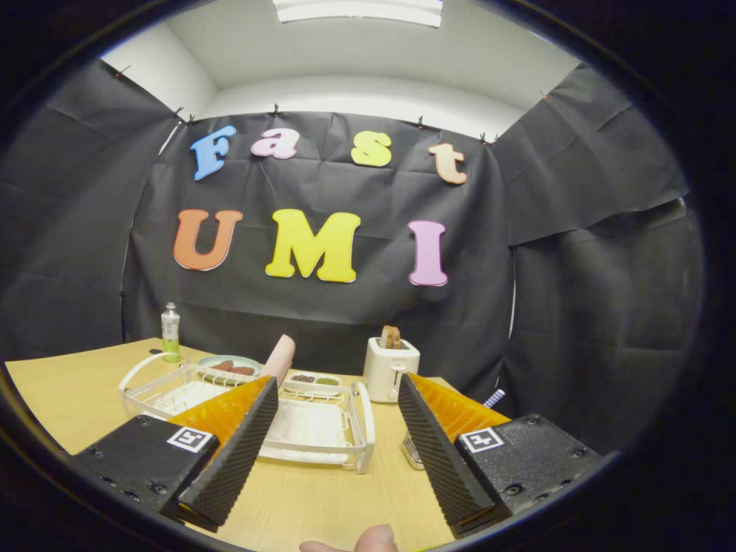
is there a white dish rack here
(yes/no) Answer: Yes
Locate a bottle and estimate the distance from the camera (inches). (Use 'not visible' if it's out of view.) Answer: x=171, y=331, 21.2 inches
Point to a toaster. (Use 'not visible' if it's out of view.) Answer: x=390, y=368
